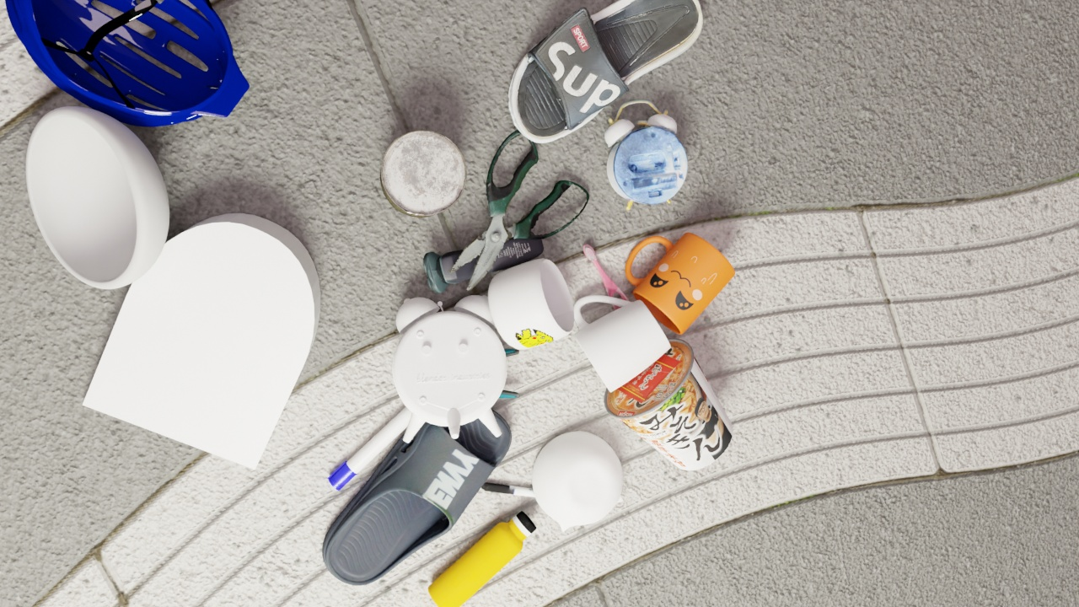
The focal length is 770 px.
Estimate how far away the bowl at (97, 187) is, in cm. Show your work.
Opposite edges: (99, 111), (99, 288)
Physical span: about 17.6 cm
Span in the image = 288 - 111 = 177 px
Depth = focal length * physical span / span in the image = 770 * 17.6 / 177 = 76.6 cm
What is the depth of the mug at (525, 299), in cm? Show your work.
Opposite edges: (518, 264), (542, 344)
Physical span: about 9.5 cm
Span in the image = sqrt((542 - 518)^2 + (344 - 264)^2) = 84 px
Depth = focal length * physical span / span in the image = 770 * 9.5 / 84 = 87.1 cm
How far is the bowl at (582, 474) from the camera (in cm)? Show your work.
Opposite edges: (578, 430), (578, 526)
Physical span: about 11.6 cm
Span in the image = 526 - 430 = 96 px
Depth = focal length * physical span / span in the image = 770 * 11.6 / 96 = 93.0 cm
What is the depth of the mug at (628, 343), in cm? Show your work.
Opposite edges: (582, 297), (634, 377)
Physical span: about 11.3 cm
Span in the image = sqrt((634 - 582)^2 + (377 - 297)^2) = 95 px
Depth = focal length * physical span / span in the image = 770 * 11.3 / 95 = 91.6 cm
